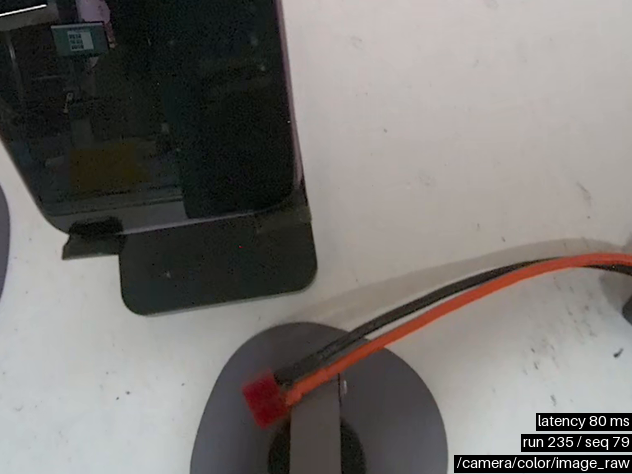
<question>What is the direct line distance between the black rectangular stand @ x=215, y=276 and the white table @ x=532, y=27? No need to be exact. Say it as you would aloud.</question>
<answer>One hundred fifty millimetres.</answer>
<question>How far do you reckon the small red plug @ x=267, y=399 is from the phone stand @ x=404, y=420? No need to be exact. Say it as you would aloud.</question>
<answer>Forty-nine millimetres.</answer>
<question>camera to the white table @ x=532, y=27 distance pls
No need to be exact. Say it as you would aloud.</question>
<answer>Two hundred seventeen millimetres.</answer>
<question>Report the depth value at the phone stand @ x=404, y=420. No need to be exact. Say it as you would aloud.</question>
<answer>One hundred ninety millimetres.</answer>
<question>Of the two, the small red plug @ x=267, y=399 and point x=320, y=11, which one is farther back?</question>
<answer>Point x=320, y=11.</answer>
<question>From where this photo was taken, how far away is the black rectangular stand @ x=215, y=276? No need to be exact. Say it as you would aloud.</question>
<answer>One hundred ninety-four millimetres.</answer>
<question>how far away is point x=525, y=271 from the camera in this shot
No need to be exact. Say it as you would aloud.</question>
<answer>One hundred ninety millimetres.</answer>
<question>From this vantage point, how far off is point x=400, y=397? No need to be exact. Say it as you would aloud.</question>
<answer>One hundred ninety-one millimetres.</answer>
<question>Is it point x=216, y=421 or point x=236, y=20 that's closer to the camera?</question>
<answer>Point x=236, y=20.</answer>
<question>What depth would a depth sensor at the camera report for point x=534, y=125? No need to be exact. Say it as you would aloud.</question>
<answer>Two hundred ten millimetres.</answer>
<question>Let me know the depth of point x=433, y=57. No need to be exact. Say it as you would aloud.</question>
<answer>Two hundred fifteen millimetres.</answer>
